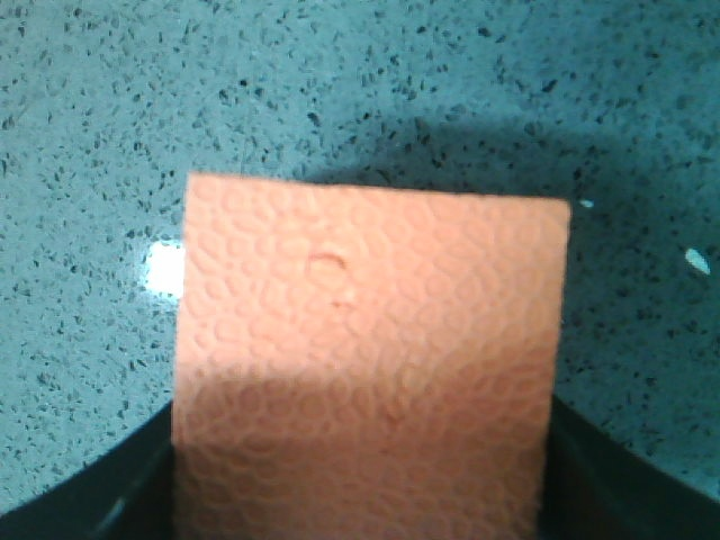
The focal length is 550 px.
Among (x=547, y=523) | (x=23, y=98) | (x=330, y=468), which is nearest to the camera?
(x=547, y=523)

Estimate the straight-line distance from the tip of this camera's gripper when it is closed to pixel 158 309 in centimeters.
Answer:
8.4

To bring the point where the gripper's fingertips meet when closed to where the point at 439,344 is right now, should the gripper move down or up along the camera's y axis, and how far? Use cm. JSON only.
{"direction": "up", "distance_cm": 1.8}

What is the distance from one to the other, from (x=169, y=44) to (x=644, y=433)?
169 mm

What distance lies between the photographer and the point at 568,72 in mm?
142

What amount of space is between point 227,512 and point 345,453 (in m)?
0.020

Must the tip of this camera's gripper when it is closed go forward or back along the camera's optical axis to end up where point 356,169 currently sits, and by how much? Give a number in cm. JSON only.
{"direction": "forward", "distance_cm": 3.7}

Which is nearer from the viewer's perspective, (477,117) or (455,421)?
(455,421)

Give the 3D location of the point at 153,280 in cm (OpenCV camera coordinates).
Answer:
(-6.1, 0.7, 16.9)

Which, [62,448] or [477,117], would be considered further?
[62,448]

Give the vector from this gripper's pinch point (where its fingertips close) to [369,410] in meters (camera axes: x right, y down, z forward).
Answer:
(-0.001, -0.008, -0.031)

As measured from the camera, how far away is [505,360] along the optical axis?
86 millimetres

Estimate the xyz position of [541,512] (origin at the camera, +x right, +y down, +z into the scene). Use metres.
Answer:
(0.022, 0.030, 0.065)

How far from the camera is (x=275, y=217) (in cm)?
8.6

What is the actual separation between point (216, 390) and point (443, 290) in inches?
1.50

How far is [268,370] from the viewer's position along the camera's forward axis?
3.36 inches

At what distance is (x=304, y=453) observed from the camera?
0.085 m

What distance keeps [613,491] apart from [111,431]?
0.156 meters

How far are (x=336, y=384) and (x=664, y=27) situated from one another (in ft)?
0.396

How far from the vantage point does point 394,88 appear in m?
0.150

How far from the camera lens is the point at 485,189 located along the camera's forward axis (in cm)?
14.9

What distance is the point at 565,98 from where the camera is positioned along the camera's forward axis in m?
0.143

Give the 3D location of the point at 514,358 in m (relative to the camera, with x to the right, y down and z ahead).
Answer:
(0.025, 0.016, 0.086)

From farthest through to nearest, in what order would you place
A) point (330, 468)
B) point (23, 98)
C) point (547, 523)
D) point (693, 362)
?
point (23, 98) → point (693, 362) → point (330, 468) → point (547, 523)

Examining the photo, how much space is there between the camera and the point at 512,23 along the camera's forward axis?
143 mm

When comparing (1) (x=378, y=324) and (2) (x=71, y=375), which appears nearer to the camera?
(1) (x=378, y=324)

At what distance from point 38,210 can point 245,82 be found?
0.077m
